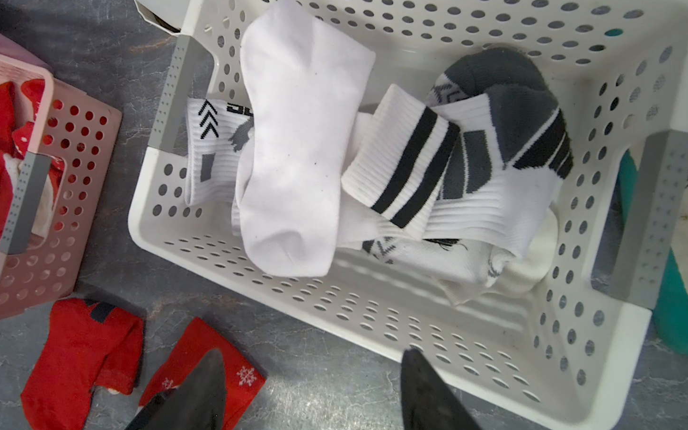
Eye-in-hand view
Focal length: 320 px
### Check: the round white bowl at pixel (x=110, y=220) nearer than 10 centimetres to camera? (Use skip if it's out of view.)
skip

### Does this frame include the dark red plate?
Nope.

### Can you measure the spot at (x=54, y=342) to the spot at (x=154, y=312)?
~10.7 centimetres.

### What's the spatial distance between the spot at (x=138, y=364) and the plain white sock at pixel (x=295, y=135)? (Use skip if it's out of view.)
~26.2 centimetres.

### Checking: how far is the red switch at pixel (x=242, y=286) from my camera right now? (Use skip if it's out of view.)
skip

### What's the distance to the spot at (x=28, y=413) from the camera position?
~29.4 centimetres.

